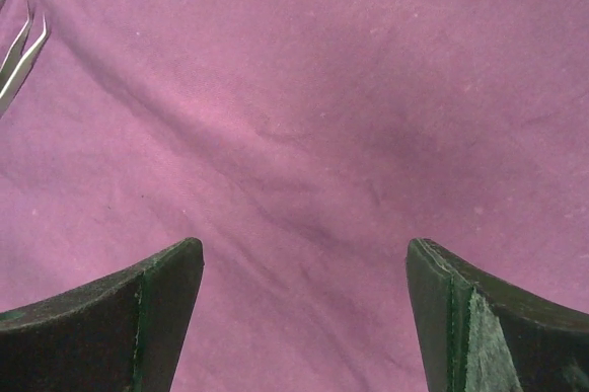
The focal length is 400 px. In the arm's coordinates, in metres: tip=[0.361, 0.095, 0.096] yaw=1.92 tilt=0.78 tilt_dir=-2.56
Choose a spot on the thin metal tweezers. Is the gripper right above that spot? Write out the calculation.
Thin metal tweezers: pixel (18, 62)
Spot straight below the gripper: (337, 214)
Offset right in the picture ≈ -0.203 m
Offset up in the picture ≈ 0.090 m
Picture right, in the arm's axes = (cos(yaw), sin(yaw)) = (cos(1.92), sin(1.92)) = (-0.342, 0.940)
Picture up, in the arm's axes = (-sin(yaw), cos(yaw)) = (-0.940, -0.342)
Move = offset right × picture right + offset up × picture up = -0.203 × (-0.342, 0.940) + 0.090 × (-0.940, -0.342) = (-0.015, -0.222) m
Target = tip + move = (0.361, 0.095) + (-0.015, -0.222) = (0.346, -0.127) m
Distance to move = √((-0.015)² + (-0.222)²) = 0.223 m
Lined up (within 0.02 m)? 0.223 ≥ 0.02, so no
